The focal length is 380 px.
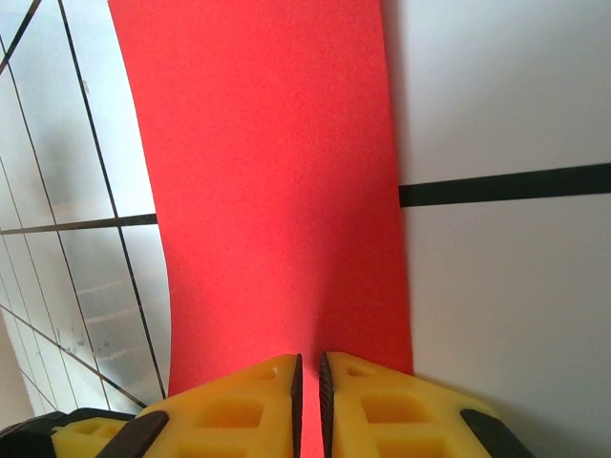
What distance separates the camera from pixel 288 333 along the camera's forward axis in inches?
3.92

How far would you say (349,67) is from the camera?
0.07 meters

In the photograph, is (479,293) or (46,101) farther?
(46,101)

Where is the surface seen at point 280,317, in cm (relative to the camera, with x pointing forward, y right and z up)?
(10.0, -0.7, -2.2)

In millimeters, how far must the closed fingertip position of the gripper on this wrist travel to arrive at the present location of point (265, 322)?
20

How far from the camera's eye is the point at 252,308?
10.8 cm

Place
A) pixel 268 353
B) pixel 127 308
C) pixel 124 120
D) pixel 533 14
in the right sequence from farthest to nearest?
pixel 127 308
pixel 124 120
pixel 268 353
pixel 533 14

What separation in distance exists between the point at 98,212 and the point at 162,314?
0.201 feet

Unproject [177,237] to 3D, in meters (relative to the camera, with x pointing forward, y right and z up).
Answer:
(0.129, -0.044, -0.001)

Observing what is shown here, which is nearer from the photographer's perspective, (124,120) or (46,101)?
(124,120)

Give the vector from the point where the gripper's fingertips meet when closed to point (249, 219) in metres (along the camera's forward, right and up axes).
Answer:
(0.007, -0.017, 0.038)

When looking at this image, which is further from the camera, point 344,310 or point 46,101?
point 46,101

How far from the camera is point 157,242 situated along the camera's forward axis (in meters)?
0.14

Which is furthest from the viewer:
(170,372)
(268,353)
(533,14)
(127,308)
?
(127,308)

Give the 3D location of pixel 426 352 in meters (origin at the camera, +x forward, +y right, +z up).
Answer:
(0.075, 0.024, -0.024)

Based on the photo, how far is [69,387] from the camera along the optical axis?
33.3 centimetres

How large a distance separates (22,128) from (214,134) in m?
0.20

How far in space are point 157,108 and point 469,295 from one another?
0.10 meters

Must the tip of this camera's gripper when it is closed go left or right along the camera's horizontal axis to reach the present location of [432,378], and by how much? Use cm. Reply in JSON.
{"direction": "right", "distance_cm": 2.3}

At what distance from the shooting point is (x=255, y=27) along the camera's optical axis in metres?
0.08

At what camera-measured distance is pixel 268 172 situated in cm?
9.1

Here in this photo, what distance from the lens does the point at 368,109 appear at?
0.07 m

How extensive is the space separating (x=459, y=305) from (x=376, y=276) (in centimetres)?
1.7

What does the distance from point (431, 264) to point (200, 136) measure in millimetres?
73

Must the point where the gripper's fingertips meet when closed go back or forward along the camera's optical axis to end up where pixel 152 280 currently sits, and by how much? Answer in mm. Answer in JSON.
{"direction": "forward", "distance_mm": 61}

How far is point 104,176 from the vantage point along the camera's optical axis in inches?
6.36

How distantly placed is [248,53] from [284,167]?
0.03m
